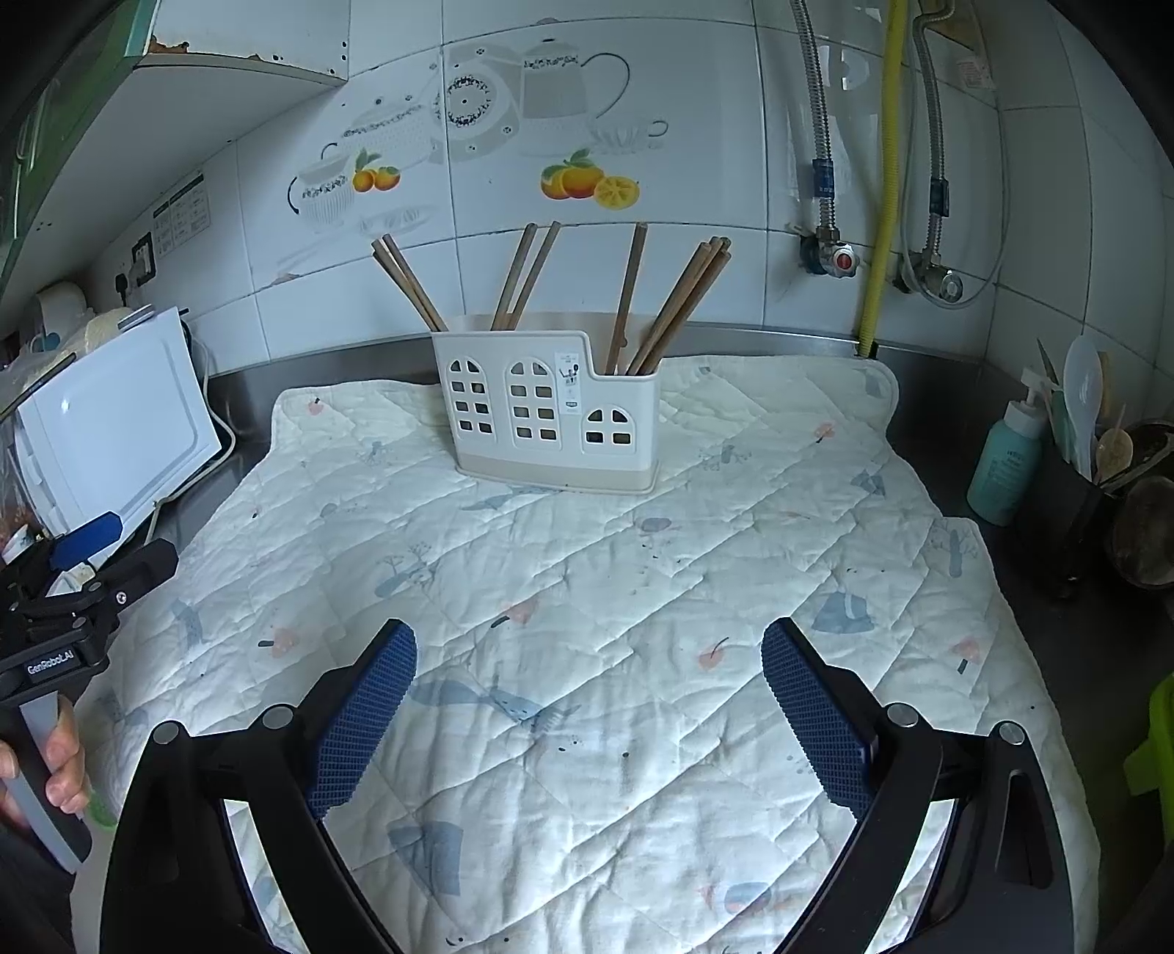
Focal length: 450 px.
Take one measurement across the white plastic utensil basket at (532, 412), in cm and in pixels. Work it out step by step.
Physical size: about 15.6 cm
Edges: (543, 485), (545, 312)
Size in pixels = sqrt((545 - 543)^2 + (485 - 312)^2) = 173 px
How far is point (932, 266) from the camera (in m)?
0.316
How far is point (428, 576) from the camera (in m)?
0.313
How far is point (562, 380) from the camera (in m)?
0.341
